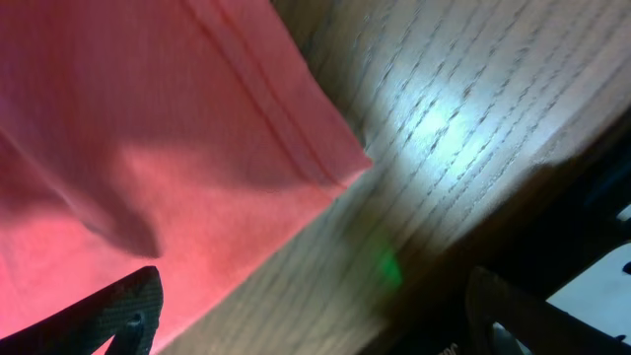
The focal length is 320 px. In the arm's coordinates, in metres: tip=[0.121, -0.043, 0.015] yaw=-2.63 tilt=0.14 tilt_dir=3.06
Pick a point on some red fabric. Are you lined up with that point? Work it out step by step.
Red fabric: at (180, 151)
Spot straight below the gripper: (303, 228)
Error right in the image ≈ -0.039 m
Error up in the image ≈ 0.033 m
Image right, in the arm's axes = (cos(yaw), sin(yaw)) = (cos(-2.63), sin(-2.63)) = (-0.872, -0.490)
Image up, in the arm's axes = (-sin(yaw), cos(yaw)) = (0.490, -0.872)
Move = error right × image right + error up × image up = -0.039 × (-0.872, -0.490) + 0.033 × (0.490, -0.872) = (0.050, -0.010) m
New position = tip + move = (0.121, -0.043) + (0.050, -0.010) = (0.171, -0.053) m
Distance to move = √(0.050² + (-0.010)²) = 0.051 m
Lined up (within 0.02 m)? 0.051 ≥ 0.02, so no
